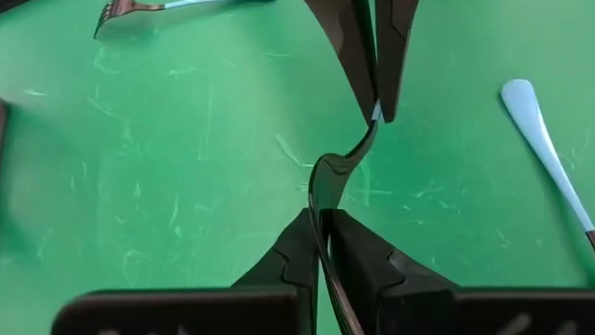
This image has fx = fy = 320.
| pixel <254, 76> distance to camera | 10 in |
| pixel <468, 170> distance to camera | 7 in |
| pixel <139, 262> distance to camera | 9 in |
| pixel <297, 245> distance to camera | 3 in |
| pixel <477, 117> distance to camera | 8 in |
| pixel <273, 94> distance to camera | 9 in |
